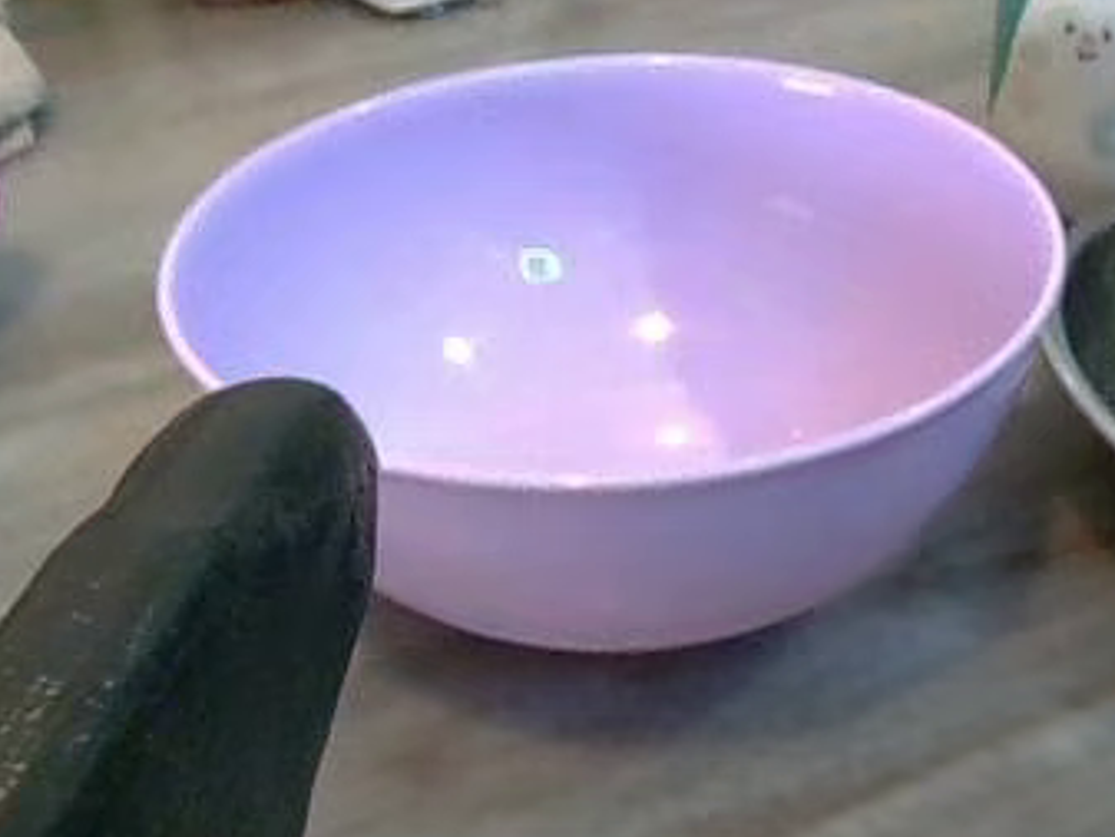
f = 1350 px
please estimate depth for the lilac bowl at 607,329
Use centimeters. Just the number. 27.0
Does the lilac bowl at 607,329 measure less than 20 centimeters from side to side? Yes.
